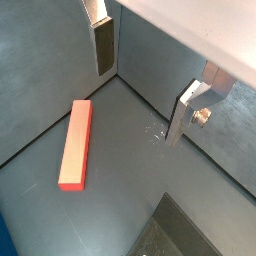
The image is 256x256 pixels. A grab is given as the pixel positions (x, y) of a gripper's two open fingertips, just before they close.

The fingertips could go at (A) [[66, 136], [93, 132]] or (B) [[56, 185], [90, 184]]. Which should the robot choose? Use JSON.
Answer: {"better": "A", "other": "off_balance"}

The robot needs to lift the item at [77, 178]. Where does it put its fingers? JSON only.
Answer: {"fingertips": [[64, 143], [93, 143]]}

